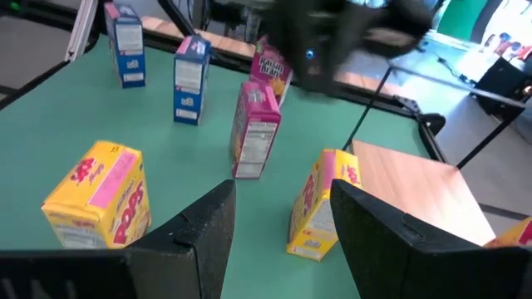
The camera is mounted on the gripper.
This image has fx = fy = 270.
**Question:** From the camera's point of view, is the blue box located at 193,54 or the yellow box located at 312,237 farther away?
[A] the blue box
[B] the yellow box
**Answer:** A

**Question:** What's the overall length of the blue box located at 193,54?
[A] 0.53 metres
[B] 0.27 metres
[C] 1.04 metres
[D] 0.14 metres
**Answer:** D

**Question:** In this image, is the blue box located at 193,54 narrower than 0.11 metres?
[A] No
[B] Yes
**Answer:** B

